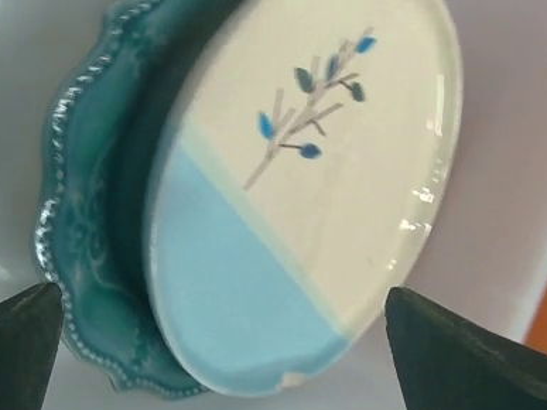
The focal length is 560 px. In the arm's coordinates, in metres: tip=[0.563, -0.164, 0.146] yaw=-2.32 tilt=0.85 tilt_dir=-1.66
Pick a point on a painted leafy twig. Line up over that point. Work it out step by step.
Painted leafy twig: at (281, 126)
Where the gripper would land: (96, 226)
Offset right in the image ≈ 0.077 m
Offset up in the image ≈ 0.027 m
Image right, in the arm's axes = (cos(yaw), sin(yaw)) = (cos(-2.32), sin(-2.32)) = (-0.681, -0.732)
Image up, in the arm's axes = (-sin(yaw), cos(yaw)) = (0.732, -0.681)
Move = offset right × image right + offset up × image up = 0.077 × (-0.681, -0.732) + 0.027 × (0.732, -0.681) = (-0.033, -0.075) m
Target = tip + move = (0.563, -0.164) + (-0.033, -0.075) = (0.530, -0.239) m
Distance to move = √((-0.033)² + (-0.075)²) = 0.082 m
Lined up already (within 0.02 m)? 0.082 ≥ 0.02, so no
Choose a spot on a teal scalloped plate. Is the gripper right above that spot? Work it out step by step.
Teal scalloped plate: at (112, 105)
Where the gripper would land: (96, 226)
Offset right in the image ≈ 0.007 m
Offset up in the image ≈ 0.042 m
Image right, in the arm's axes = (cos(yaw), sin(yaw)) = (cos(-2.32), sin(-2.32)) = (-0.681, -0.732)
Image up, in the arm's axes = (-sin(yaw), cos(yaw)) = (0.732, -0.681)
Move = offset right × image right + offset up × image up = 0.007 × (-0.681, -0.732) + 0.042 × (0.732, -0.681) = (0.026, -0.034) m
Target = tip + move = (0.563, -0.164) + (0.026, -0.034) = (0.589, -0.198) m
Distance to move = √(0.026² + (-0.034)²) = 0.043 m
Lined up (within 0.02 m)? 0.043 ≥ 0.02, so no
